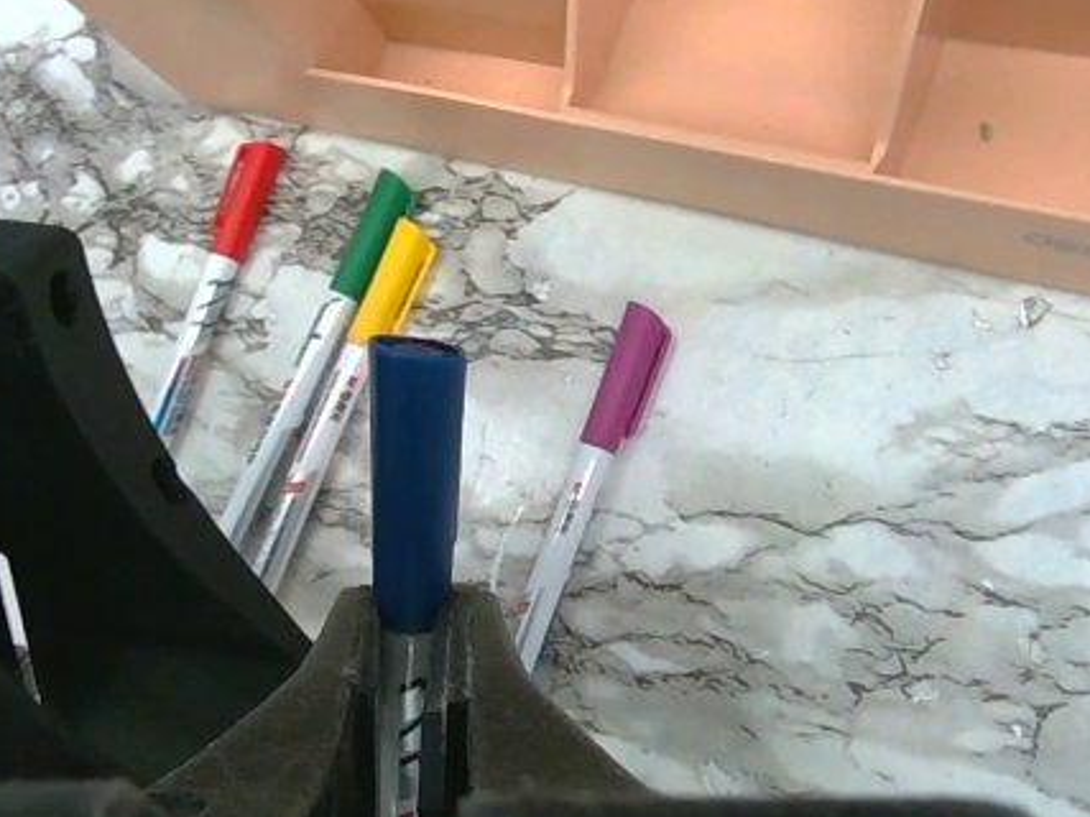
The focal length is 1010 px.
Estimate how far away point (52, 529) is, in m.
0.151
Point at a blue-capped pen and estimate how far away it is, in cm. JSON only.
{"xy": [419, 376], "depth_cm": 12.1}
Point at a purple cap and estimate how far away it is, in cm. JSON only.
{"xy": [634, 366], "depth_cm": 27.5}
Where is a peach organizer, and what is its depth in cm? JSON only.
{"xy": [991, 70], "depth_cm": 26.2}
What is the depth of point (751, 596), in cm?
26.5
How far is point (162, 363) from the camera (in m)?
0.344
